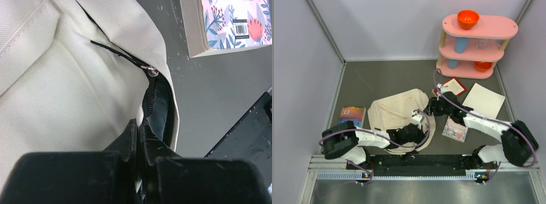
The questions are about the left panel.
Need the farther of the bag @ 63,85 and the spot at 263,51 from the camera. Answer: The spot at 263,51.
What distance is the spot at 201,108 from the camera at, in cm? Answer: 20.5 centimeters.
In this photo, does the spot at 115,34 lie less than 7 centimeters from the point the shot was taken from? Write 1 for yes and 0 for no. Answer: 0
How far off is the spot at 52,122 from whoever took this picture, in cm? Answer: 13.1 centimeters.
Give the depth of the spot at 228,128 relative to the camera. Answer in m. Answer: 0.223 meters.
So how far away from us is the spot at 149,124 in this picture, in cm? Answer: 13.2 centimeters.
